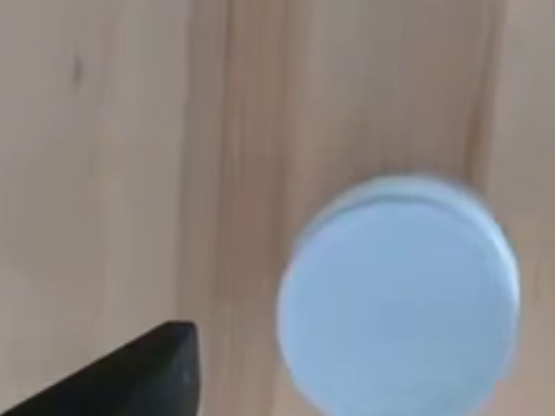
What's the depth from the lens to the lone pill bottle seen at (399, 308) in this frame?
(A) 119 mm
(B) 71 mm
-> A
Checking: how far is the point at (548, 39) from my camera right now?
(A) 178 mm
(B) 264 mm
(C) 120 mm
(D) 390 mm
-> A
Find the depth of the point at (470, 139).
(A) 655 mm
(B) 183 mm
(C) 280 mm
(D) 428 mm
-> B
